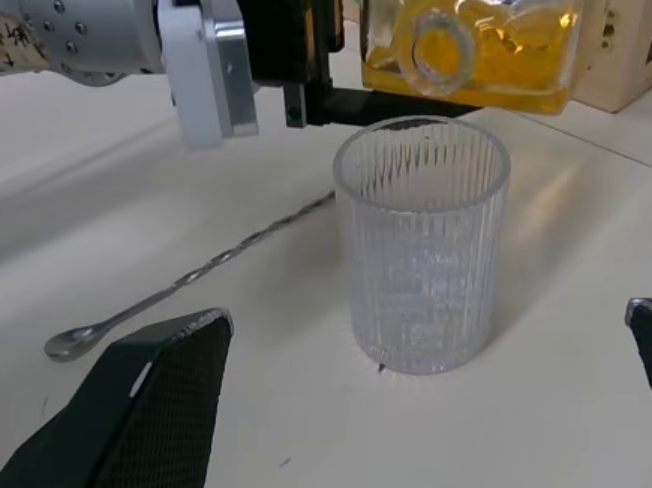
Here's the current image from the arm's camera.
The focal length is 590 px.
Q1. Could you tell me how far apart the spot at (427, 291) and the spot at (564, 262) really are? In centimeters, please. Format: JSON
A1. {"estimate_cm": 11.4}

Q2. the depth at the spot at (104, 199)? In centimeters, please. Format: JSON
A2. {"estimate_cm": 38.9}

Q3. Does the spot at (564, 262) appear deeper in the image than the spot at (323, 404)? Format: JSON
A3. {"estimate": true}

Q4. Estimate how far from the lens the spot at (460, 431) is. In centimeters, please. Format: JSON
A4. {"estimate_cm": 23.7}

Q5. In this picture, how far from the camera is the spot at (427, 291)? In centimeters, please. Format: JSON
A5. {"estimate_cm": 22.9}

Q6. What's the depth of the spot at (532, 364) in this frame? In centimeters, please. Format: JSON
A6. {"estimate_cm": 25.8}

Q7. I'd like the distance from the camera to the spot at (373, 479). In centimeters, please. Format: JSON
A7. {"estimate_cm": 22.5}

Q8. Tell me how far it is between the spot at (460, 431) and the spot at (323, 404). In centimeters, please. Format: JSON
A8. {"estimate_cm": 6.0}

